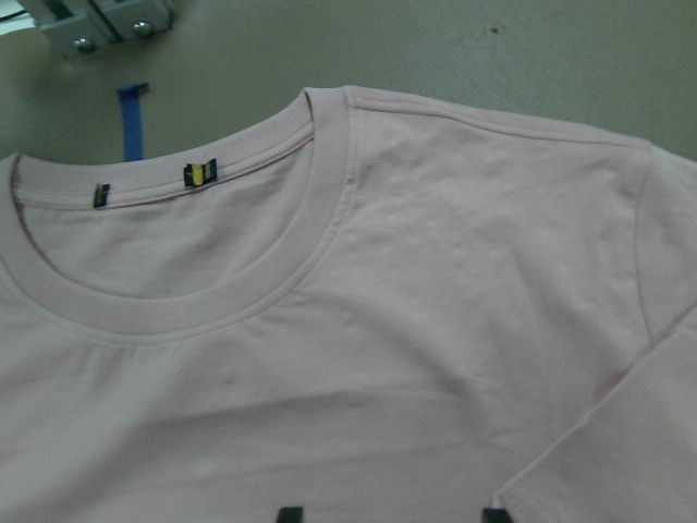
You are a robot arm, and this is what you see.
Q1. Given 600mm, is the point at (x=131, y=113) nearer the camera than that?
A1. Yes.

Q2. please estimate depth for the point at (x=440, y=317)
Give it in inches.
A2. 8.1

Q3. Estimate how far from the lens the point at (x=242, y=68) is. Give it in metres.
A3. 0.261

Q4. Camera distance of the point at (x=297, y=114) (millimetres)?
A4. 246

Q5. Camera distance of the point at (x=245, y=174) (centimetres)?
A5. 24.0

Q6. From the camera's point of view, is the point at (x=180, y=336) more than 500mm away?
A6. No.

